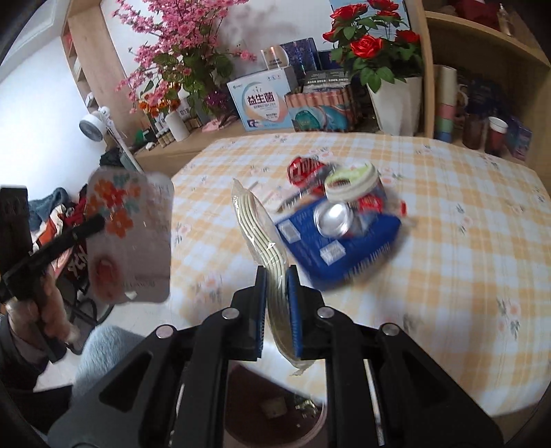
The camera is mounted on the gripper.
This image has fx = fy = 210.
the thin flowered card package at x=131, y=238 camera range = 20 cm.
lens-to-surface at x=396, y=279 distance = 24 cm.
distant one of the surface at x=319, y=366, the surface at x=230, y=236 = The surface at x=230, y=236.
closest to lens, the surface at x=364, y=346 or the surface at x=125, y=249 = The surface at x=364, y=346.
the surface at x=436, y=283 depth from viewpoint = 22 cm.
